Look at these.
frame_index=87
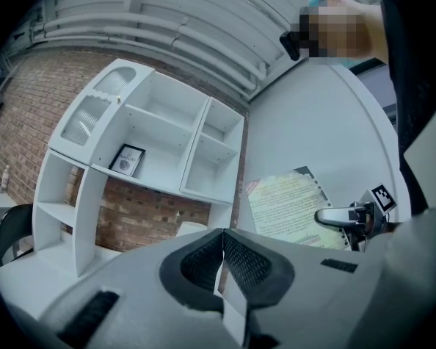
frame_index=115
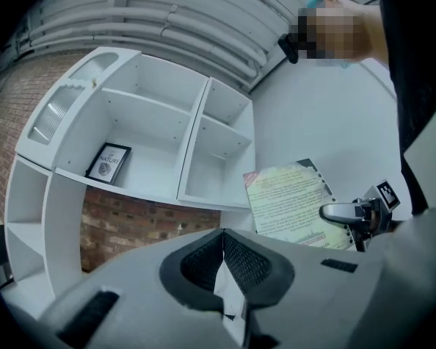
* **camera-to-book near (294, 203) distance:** 17.3 cm
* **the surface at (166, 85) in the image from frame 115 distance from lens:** 52.5 cm
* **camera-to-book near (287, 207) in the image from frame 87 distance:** 19.8 cm
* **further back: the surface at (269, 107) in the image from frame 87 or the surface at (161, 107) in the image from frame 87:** the surface at (269, 107) in the image from frame 87
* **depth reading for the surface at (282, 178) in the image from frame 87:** 23.4 cm
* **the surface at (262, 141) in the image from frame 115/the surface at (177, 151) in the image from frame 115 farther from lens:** the surface at (262, 141) in the image from frame 115
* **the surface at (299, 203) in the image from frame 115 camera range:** 17.0 cm
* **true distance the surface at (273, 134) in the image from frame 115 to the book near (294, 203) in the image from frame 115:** 81.3 cm
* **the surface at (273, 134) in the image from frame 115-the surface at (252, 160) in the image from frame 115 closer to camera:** the surface at (252, 160) in the image from frame 115
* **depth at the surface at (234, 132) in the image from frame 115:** 45.1 cm
